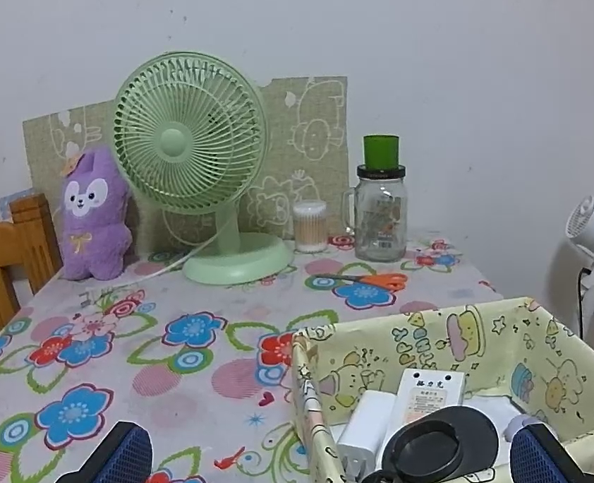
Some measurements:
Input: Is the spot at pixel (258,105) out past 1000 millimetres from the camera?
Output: no
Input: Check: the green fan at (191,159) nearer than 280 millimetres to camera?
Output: no
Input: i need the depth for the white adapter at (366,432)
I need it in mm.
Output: From the look of it, the white adapter at (366,432) is 251 millimetres from the camera.
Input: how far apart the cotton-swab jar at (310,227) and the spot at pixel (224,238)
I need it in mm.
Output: The distance of the cotton-swab jar at (310,227) from the spot at pixel (224,238) is about 137 millimetres.
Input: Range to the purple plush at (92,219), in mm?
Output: Measured from the camera, the purple plush at (92,219) is 647 millimetres away.
